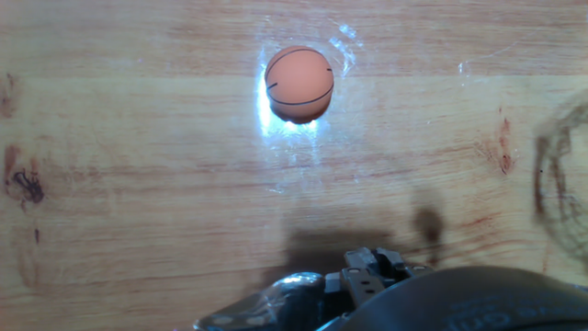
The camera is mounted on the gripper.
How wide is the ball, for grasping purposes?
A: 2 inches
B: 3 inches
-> A
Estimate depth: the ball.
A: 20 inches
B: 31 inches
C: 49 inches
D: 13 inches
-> D
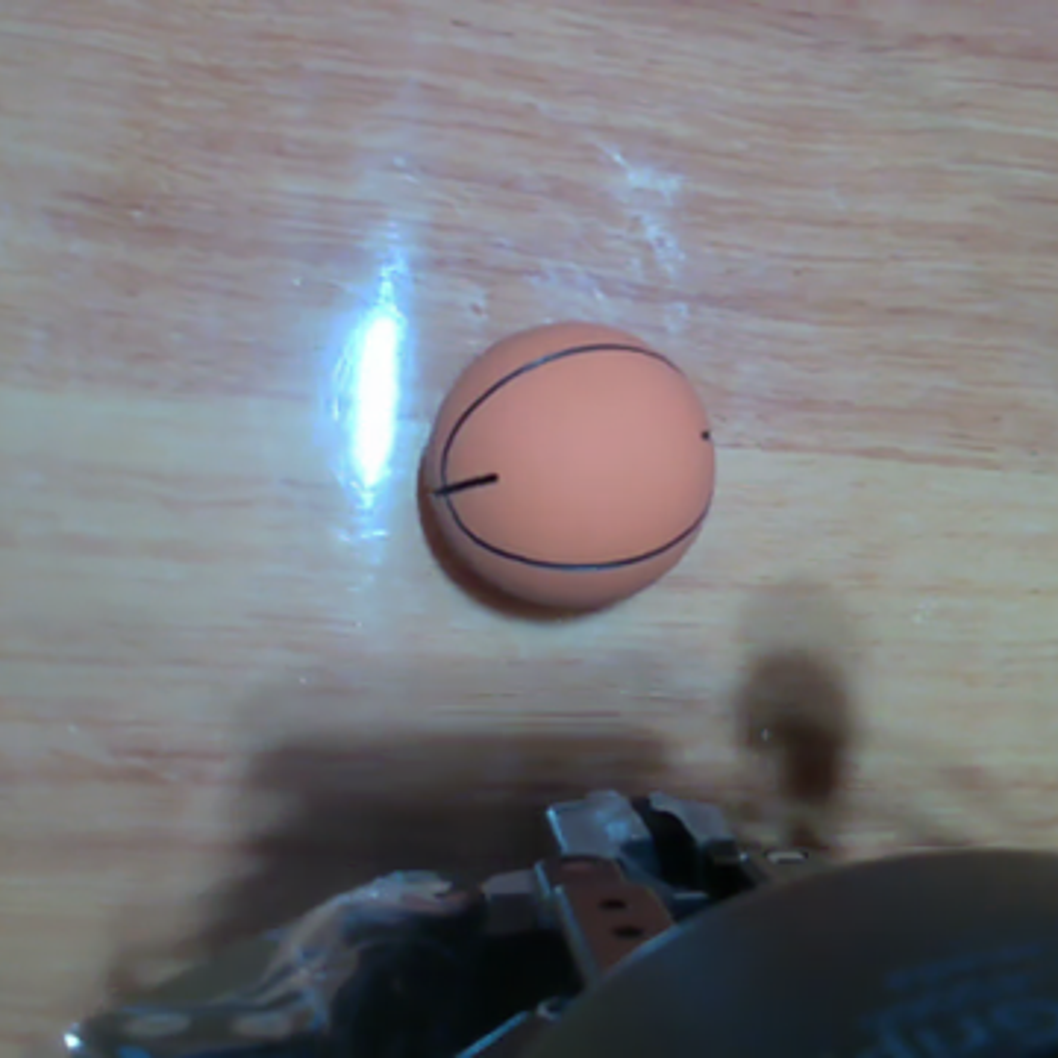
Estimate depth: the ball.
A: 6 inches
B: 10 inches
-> B
